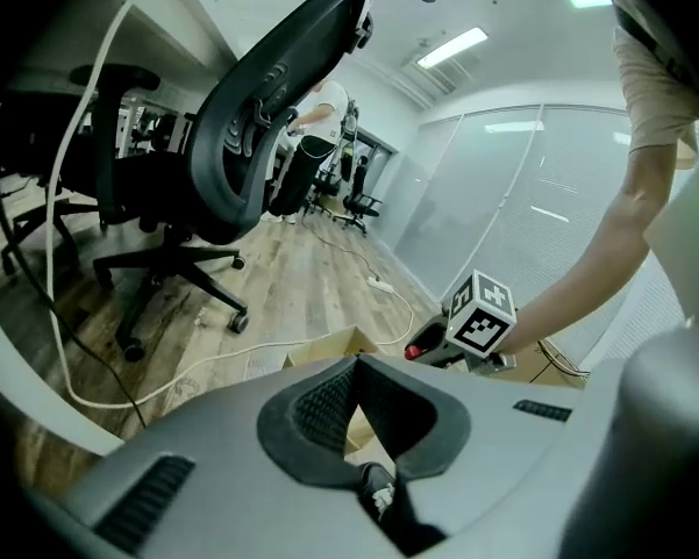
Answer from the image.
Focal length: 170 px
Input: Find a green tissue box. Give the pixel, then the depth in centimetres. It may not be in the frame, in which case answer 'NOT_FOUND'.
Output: NOT_FOUND
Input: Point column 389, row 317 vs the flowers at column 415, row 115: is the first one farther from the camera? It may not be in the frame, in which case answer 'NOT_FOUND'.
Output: NOT_FOUND
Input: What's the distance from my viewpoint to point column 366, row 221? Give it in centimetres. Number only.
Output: 338
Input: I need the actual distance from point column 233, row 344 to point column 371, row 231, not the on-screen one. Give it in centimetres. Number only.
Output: 305
